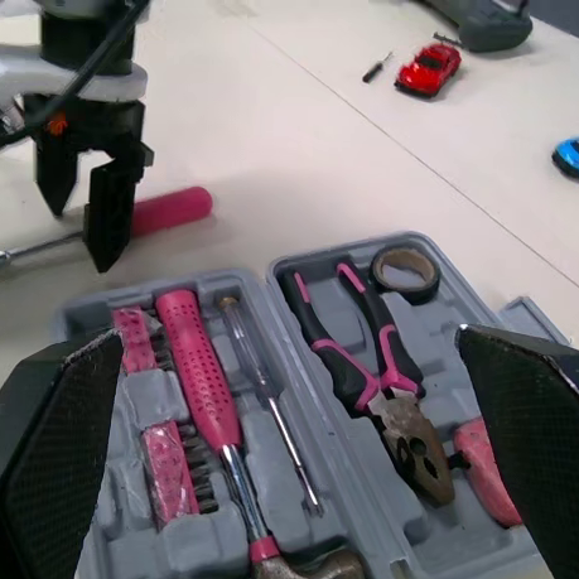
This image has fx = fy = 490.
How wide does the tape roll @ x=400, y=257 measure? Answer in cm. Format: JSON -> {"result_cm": 4.3}
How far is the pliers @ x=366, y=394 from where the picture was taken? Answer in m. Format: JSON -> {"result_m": 0.250}
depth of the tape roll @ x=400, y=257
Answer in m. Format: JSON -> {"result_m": 0.324}
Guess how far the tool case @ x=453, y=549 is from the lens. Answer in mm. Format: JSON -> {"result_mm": 208}
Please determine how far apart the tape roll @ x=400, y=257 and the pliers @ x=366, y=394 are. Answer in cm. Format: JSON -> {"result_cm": 11.3}
